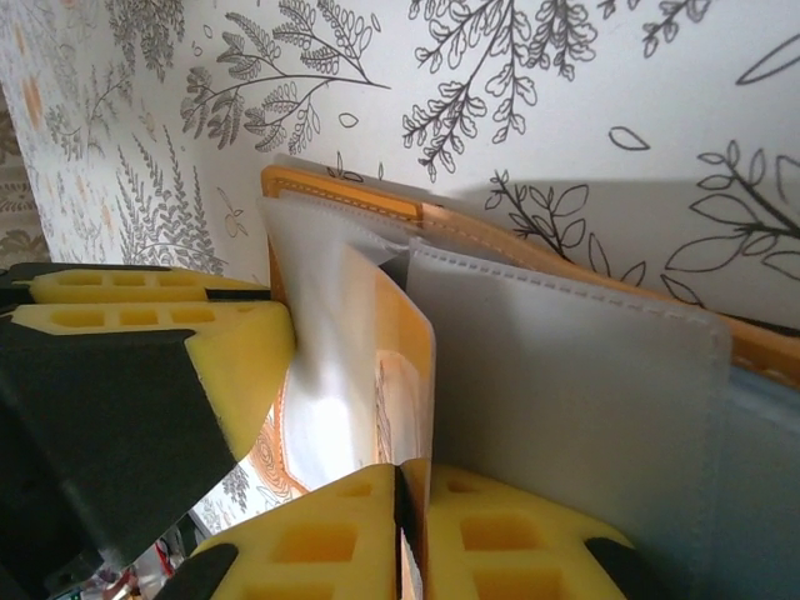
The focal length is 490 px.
the thin yellowish plastic credit card seen at (404, 356) vert. offset from the gripper axis, wrist cam ... up: 2.6 cm
the thin yellowish plastic credit card seen at (404, 356) offset from gripper (L/R) ... left: 0.1 cm
depth of the thin yellowish plastic credit card seen at (404, 356) ... 8.6 cm
